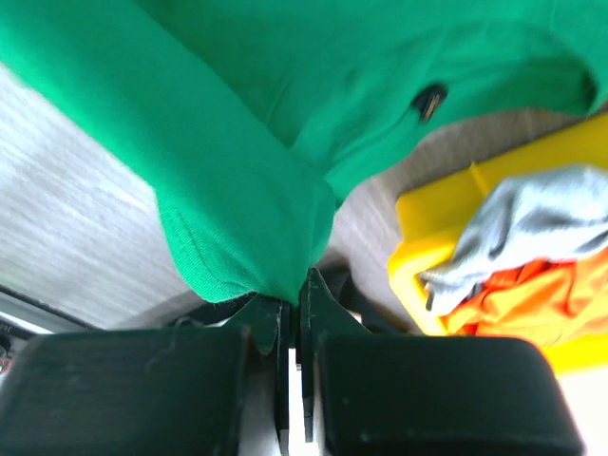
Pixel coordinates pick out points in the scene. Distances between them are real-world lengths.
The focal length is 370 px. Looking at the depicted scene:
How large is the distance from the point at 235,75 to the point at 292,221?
0.084m

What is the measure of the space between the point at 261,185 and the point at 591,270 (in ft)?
0.646

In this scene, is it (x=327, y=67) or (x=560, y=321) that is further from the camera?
(x=560, y=321)

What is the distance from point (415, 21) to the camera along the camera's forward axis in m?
0.160

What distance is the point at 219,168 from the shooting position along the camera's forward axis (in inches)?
4.80

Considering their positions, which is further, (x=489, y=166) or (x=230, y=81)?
(x=489, y=166)

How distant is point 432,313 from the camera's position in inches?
8.41

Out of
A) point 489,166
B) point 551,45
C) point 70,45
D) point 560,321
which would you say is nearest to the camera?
point 70,45

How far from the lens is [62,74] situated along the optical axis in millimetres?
113

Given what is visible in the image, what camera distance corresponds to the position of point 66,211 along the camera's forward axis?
0.235 meters

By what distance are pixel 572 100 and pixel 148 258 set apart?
0.916ft

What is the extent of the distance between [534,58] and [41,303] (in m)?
0.387

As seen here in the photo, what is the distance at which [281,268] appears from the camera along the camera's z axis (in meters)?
0.121

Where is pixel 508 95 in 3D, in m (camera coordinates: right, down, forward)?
(0.104, -0.068, 0.189)

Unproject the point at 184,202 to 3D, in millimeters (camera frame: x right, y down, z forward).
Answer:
(-37, -8, 115)

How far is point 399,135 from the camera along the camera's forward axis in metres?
0.196

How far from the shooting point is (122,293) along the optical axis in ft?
1.002

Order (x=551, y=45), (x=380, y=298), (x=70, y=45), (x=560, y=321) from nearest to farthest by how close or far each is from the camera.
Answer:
(x=70, y=45)
(x=551, y=45)
(x=560, y=321)
(x=380, y=298)

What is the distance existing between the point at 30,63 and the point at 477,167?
0.694 feet

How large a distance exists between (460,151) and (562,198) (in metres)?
0.075

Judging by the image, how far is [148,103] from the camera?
11.8cm

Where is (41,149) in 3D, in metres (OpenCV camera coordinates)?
(-0.144, -0.042, 0.200)

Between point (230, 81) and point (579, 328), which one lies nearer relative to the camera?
point (230, 81)
